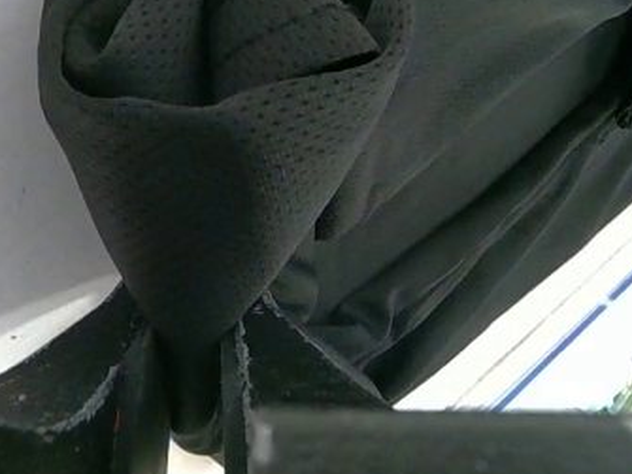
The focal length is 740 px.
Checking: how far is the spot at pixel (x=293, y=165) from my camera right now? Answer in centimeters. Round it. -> 10
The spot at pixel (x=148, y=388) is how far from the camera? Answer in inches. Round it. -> 4
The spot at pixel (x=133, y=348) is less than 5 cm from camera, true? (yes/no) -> no
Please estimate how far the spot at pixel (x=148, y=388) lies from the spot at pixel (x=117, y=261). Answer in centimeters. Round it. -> 2
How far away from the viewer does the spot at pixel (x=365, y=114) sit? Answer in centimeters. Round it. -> 10
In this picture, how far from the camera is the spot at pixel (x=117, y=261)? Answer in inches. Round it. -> 4
